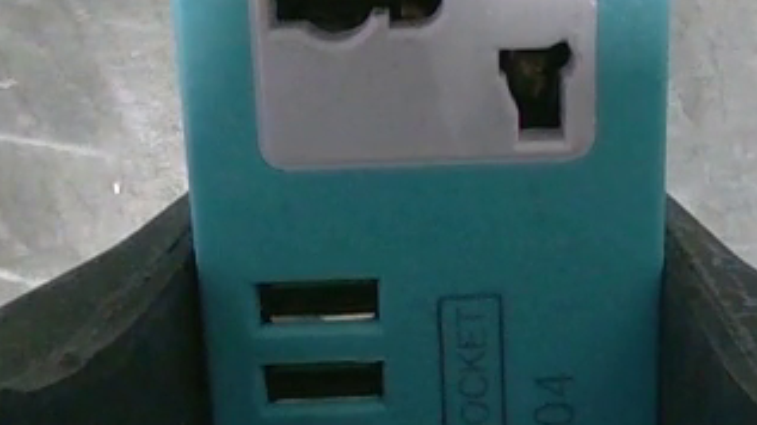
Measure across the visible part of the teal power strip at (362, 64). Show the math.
Actual span ~ 4.8 cm
Opposite edges: (180, 64), (665, 64)
Span in pixels = 665 - 180 = 485 px
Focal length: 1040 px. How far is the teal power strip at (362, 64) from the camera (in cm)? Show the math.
Depth = focal length * actual span / span in pixels = 1040 * 4.8 / 485 = 10.3 cm
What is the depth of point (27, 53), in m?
0.20
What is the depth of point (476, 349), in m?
0.11
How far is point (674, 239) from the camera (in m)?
0.11
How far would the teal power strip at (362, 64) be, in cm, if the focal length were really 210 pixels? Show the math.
Depth = focal length * actual span / span in pixels = 210 * 4.8 / 485 = 2.1 cm
